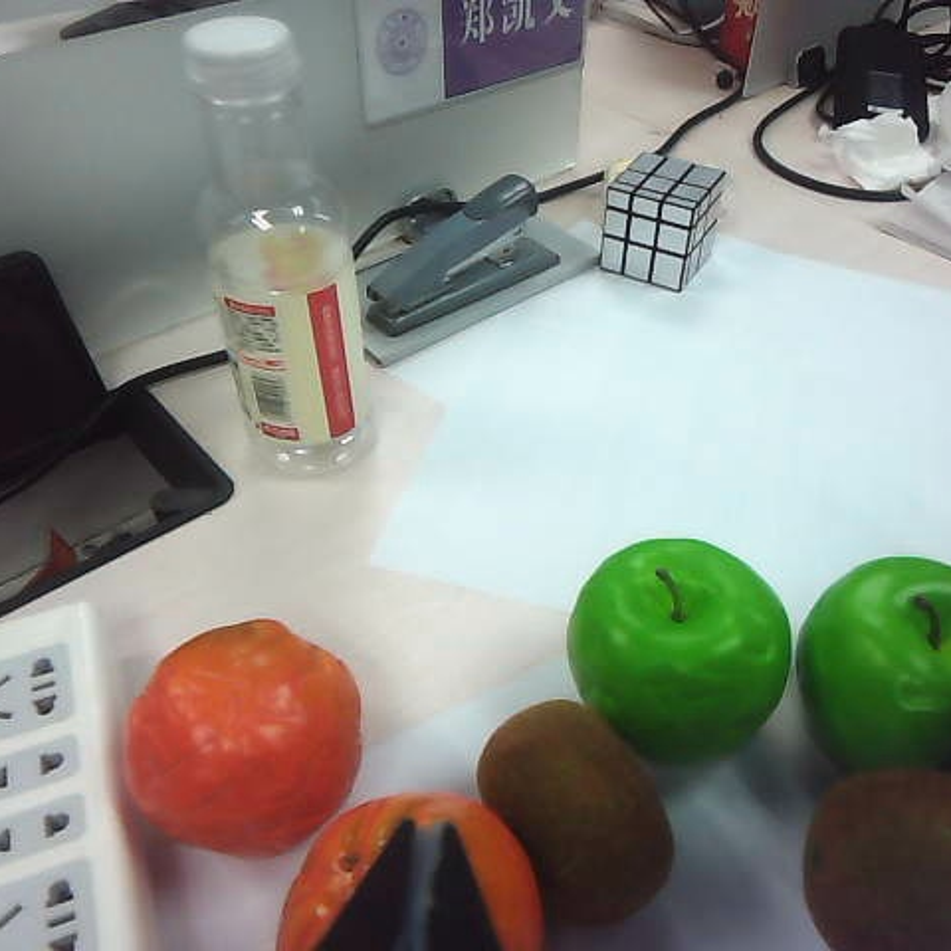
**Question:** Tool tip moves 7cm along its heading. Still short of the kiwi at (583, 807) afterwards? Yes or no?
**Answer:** yes

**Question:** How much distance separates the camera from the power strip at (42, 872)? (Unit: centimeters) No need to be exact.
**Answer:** around 28cm

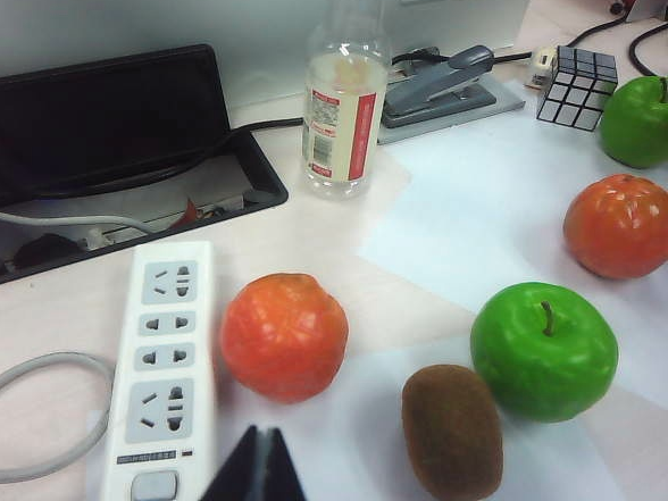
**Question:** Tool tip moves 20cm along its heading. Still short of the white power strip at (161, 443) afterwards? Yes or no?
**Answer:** no

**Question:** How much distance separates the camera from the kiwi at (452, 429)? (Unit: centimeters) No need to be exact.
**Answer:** around 26cm

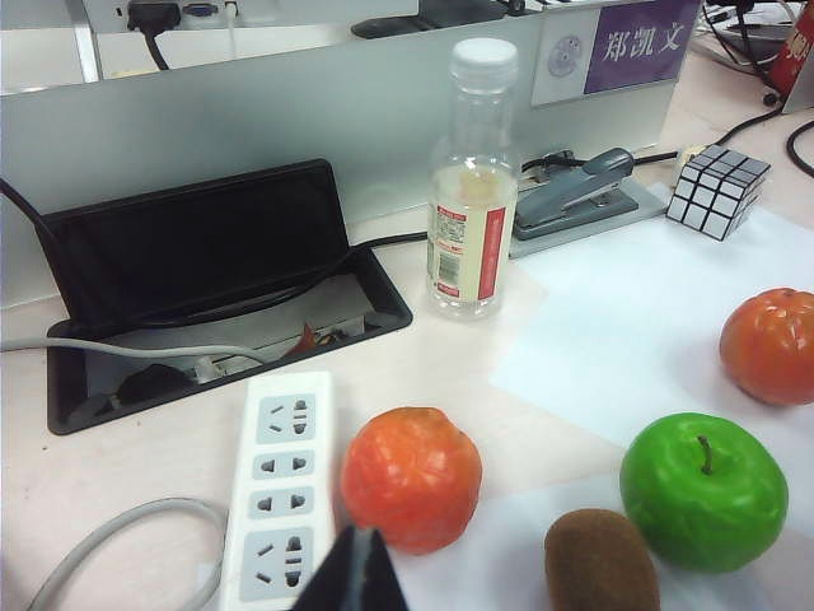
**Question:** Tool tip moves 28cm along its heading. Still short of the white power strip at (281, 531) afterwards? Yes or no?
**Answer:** no

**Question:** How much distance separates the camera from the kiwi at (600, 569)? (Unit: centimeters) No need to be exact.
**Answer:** around 27cm

